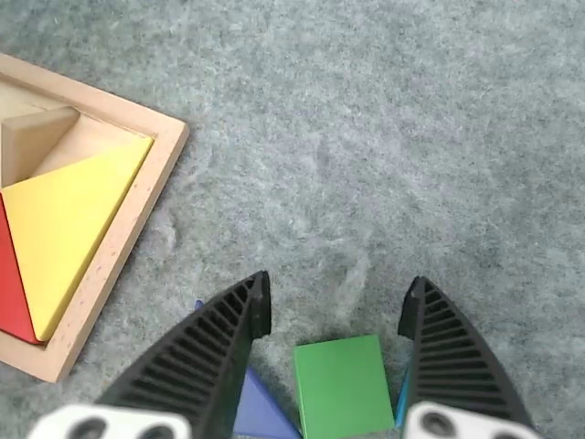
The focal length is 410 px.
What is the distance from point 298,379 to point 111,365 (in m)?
0.083

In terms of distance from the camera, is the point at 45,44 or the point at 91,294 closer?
the point at 91,294

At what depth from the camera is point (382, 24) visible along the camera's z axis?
0.223m

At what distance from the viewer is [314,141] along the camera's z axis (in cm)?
20.7

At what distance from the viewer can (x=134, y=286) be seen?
0.630 feet

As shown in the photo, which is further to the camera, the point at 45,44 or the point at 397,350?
the point at 45,44

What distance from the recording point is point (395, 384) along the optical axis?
180 mm

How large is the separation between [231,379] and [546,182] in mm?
181

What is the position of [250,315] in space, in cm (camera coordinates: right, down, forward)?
(-1.1, 2.8, 11.6)

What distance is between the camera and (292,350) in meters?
0.176

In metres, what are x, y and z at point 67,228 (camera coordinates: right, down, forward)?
(-0.101, 0.006, 0.191)

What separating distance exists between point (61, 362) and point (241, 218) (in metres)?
0.099

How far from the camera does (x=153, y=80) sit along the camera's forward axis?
0.217 metres

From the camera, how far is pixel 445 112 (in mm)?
210

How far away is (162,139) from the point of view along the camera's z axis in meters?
0.202

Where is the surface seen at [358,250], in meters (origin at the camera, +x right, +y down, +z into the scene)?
(0.033, 0.017, 0.194)

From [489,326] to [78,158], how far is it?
0.208 m

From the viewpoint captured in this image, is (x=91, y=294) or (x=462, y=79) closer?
(x=91, y=294)

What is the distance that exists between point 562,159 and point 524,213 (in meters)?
0.035

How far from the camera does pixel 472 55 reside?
0.218 m

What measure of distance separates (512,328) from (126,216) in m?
0.181
